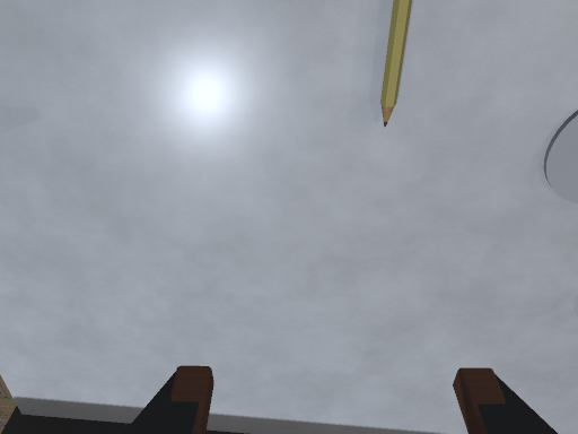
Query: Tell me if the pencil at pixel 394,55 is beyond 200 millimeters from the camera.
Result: Yes.
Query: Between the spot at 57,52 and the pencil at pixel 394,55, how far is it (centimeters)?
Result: 20.8 centimeters.
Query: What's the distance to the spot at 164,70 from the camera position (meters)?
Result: 0.276 meters.
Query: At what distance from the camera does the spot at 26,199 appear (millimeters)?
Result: 343 millimeters.
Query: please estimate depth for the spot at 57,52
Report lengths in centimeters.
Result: 27.2 centimeters.
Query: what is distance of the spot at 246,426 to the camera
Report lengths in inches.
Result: 21.6 inches.
